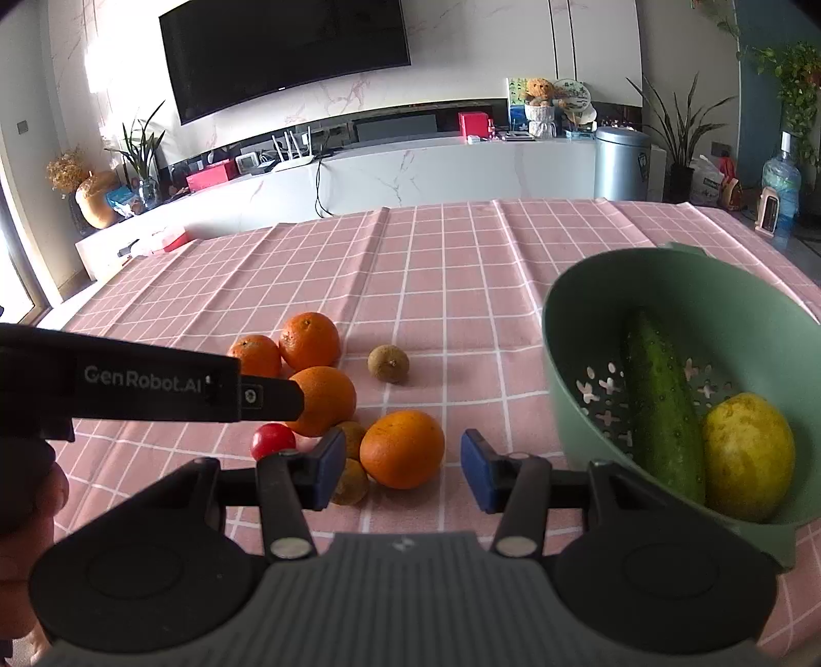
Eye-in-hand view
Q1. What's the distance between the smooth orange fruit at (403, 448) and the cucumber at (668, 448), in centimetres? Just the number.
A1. 12.7

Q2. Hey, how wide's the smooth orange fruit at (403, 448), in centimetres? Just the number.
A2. 4.2

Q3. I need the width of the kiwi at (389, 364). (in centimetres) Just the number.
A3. 2.8

